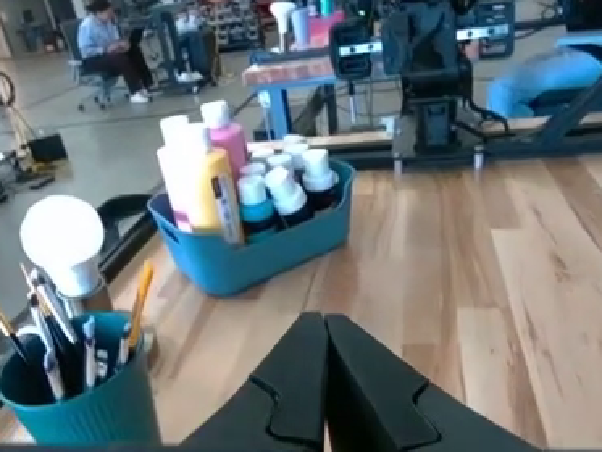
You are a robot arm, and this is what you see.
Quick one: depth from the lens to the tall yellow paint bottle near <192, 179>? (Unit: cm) 47.6 cm
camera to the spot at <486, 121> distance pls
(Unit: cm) 77.3 cm
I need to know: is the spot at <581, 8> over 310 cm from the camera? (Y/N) N
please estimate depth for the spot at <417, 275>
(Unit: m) 0.507 m
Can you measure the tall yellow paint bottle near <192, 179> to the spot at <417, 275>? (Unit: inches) 9.1 in
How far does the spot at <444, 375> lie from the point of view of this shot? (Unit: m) 0.381 m
